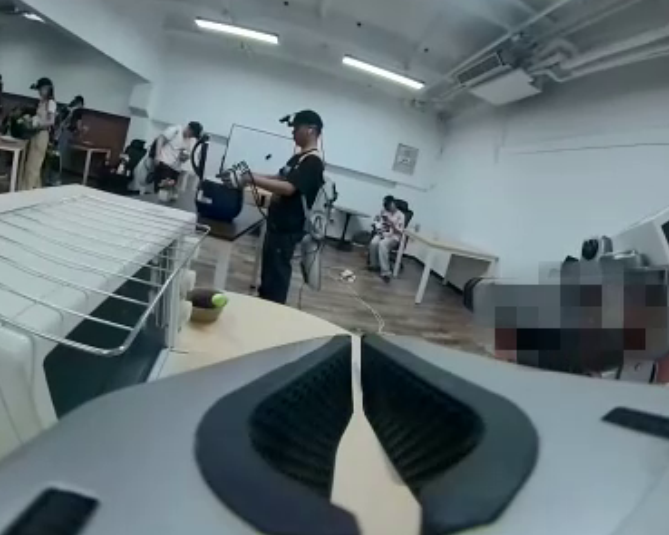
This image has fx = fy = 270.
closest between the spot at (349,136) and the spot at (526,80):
the spot at (526,80)
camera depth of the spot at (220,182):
149 cm
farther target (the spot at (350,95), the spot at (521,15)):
the spot at (350,95)
